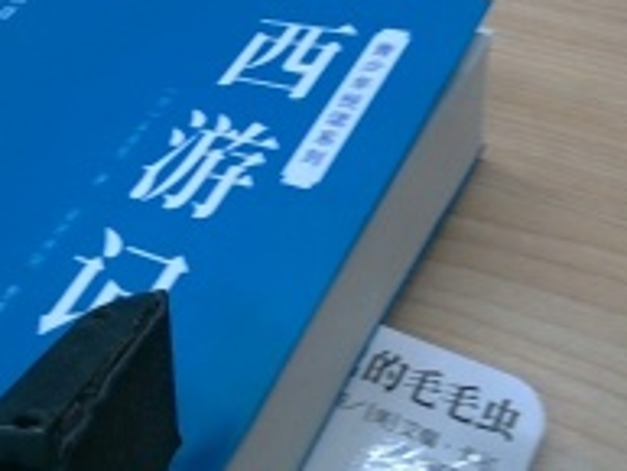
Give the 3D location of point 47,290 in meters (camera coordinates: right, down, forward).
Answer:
(-0.049, 0.010, 0.132)

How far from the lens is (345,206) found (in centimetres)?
13.1

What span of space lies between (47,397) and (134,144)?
0.10 meters

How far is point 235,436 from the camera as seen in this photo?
0.11 m

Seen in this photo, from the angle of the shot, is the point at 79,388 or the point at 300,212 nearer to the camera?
the point at 79,388

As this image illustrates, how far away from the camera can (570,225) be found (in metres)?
0.17

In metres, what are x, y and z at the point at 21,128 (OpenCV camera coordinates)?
(-0.065, -0.024, 0.163)

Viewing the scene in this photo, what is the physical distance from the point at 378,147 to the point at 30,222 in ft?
0.23

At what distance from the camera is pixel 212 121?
151mm

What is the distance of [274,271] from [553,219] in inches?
3.22

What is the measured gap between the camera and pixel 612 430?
0.454 feet

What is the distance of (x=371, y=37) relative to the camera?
158mm

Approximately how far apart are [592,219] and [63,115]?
0.13 meters

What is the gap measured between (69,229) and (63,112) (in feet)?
0.12

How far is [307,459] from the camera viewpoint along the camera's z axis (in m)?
0.14

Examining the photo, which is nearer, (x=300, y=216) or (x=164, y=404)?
(x=164, y=404)

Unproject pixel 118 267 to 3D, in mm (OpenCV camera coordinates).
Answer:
(-36, 6, 132)

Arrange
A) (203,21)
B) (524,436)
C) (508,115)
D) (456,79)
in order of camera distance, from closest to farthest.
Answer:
1. (524,436)
2. (456,79)
3. (203,21)
4. (508,115)

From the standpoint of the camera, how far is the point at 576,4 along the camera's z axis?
21.8 cm

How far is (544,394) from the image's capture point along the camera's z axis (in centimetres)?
14.6

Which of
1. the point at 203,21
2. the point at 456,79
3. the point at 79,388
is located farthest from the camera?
the point at 203,21

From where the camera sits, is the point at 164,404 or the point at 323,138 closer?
the point at 164,404

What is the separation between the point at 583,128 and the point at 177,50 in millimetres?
106
